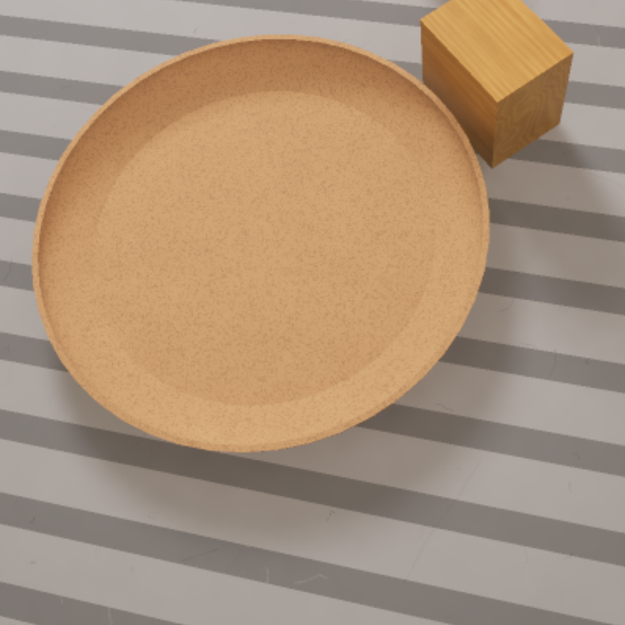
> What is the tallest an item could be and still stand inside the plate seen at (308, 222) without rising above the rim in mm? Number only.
20
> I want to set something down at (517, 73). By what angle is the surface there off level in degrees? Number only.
0
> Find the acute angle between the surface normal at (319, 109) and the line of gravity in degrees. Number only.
0
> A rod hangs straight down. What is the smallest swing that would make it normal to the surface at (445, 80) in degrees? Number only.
90
